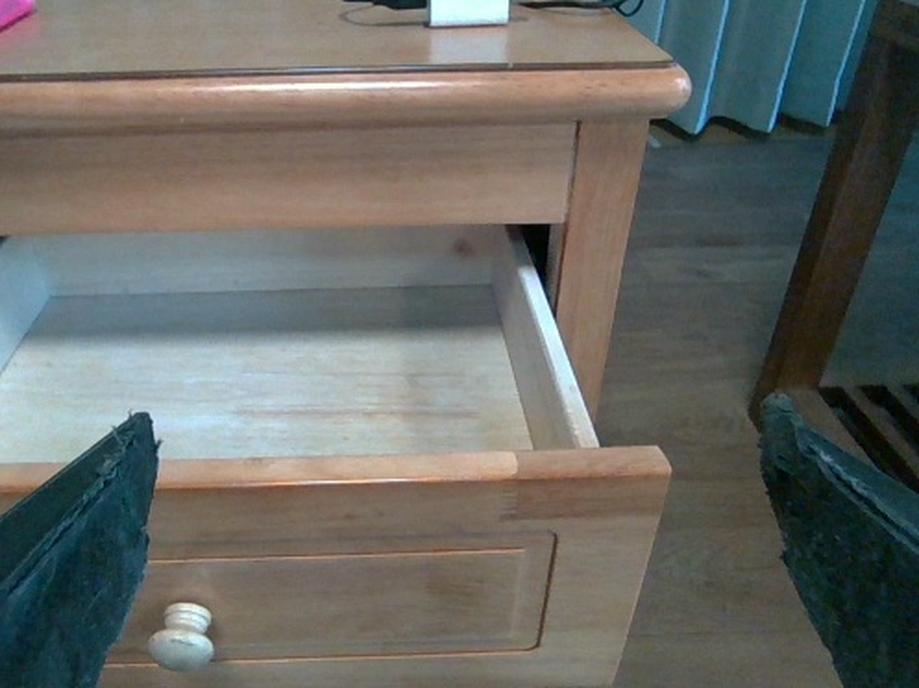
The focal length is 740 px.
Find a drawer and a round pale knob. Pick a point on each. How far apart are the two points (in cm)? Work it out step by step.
Drawer: pixel (394, 509), depth: about 25.9 cm
Round pale knob: pixel (182, 648), depth: about 26.7 cm
Difference across the image: about 9.4 cm
Depth difference = 26.7 - 25.9 = 0.8 cm
Straight-line distance = sqrt(difference across the image^2 + depth difference^2) = sqrt(9.4^2 + 0.8^2) = 9.4 cm
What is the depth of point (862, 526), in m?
0.079
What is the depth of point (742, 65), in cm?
176.3
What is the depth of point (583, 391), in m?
0.482
